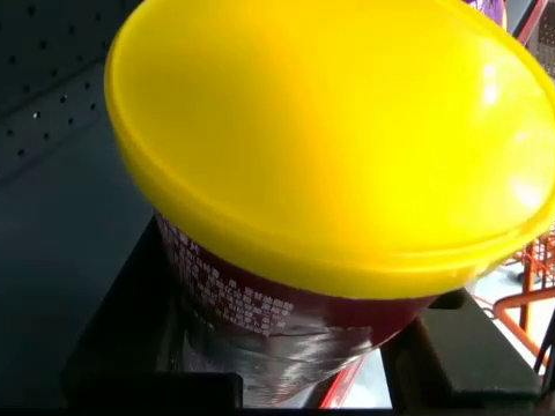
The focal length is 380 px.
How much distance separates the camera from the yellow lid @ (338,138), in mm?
The yellow lid @ (338,138) sits about 53 millimeters away.

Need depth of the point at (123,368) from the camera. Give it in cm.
That's 6 centimeters.

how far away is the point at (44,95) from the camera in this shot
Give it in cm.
It's about 27 centimeters away.

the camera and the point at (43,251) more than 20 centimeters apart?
yes

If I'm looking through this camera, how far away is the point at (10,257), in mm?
Estimated at 254 millimeters.

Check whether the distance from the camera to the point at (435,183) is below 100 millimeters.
yes

